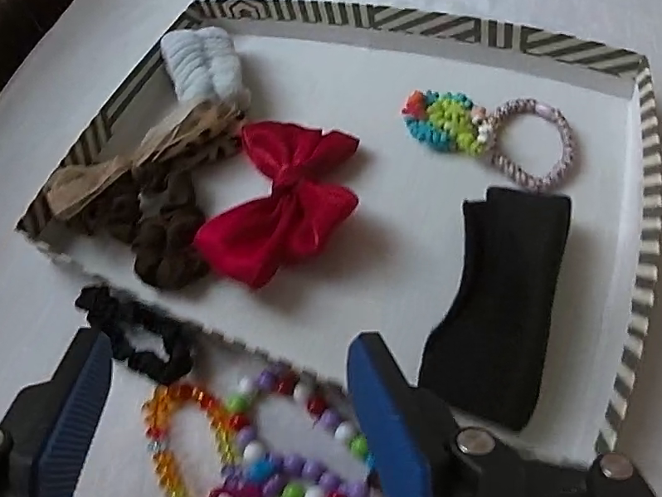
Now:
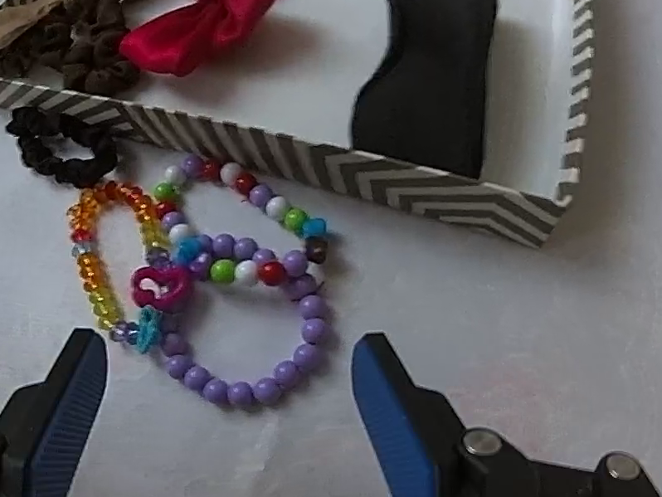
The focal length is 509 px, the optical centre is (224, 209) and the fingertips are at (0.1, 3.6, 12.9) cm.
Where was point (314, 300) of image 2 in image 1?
out of view
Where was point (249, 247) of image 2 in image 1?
[317, 469]
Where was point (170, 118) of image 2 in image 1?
[248, 342]
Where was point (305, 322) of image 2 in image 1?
out of view
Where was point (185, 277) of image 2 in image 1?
[257, 496]
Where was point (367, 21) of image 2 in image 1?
[441, 223]
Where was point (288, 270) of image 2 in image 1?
out of view
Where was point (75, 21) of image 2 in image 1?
[142, 186]
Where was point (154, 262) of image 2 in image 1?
[229, 479]
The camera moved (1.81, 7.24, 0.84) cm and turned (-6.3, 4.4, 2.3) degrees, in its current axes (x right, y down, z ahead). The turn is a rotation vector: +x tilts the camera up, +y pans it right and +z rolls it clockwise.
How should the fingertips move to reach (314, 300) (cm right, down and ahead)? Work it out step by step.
Match in image 1: out of view, so can't triangulate
Depth ≈ 17.8 cm
Right of the camera = (x − centre x) × depth / focal length = (314 − 224) × 17.8 / 509 = 3.1 cm
Down from the camera = (y − centre y) × depth / focal length = (300 − 209) × 17.8 / 509 = 3.2 cm
Offset = (right, down, depth) − fingertips = (3.1, 3.2, 17.8) − (0.1, 3.6, 12.9) = (3.0, -0.4, 4.9) cm
Would closing now pinch that exact spot? no
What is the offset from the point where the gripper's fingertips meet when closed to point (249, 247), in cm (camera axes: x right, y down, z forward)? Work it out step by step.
Match in image 1: (317, 469)
Lens distortion: too large to triangulate
Depth ≈ 19.5 cm
Right of the camera = (x − centre x) × depth / focal length = (249 − 224) × 19.5 / 509 = 1.0 cm
Down from the camera = (y − centre y) × depth / focal length = (247 − 209) × 19.5 / 509 = 1.5 cm
Offset = (right, down, depth) − fingertips = (1.0, 1.5, 19.5) − (0.1, 3.6, 12.9) = (0.9, -2.1, 6.6) cm
Would closing now pinch that exact spot? no
